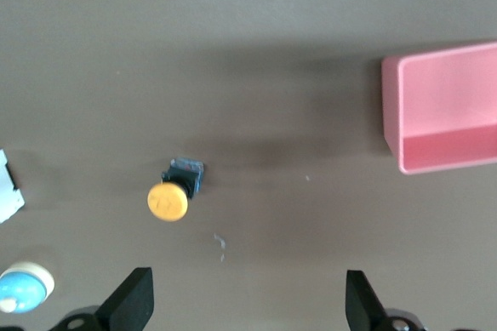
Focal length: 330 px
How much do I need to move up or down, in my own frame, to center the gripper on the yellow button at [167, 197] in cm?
0.5 centimetres up in the wrist view.
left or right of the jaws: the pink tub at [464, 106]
Right, that's it.
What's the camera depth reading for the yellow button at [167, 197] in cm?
I'd estimate 31.3 centimetres.
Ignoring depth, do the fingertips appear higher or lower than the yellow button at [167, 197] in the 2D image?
The fingertips are lower in the 2D image.
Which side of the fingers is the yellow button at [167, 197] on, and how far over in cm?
That's 9.0 centimetres to the left.
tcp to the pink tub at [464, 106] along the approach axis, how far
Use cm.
About 20.6 centimetres.
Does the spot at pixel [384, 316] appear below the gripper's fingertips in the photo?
Yes.
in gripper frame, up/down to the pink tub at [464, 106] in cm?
Offset is 9.4 centimetres up.
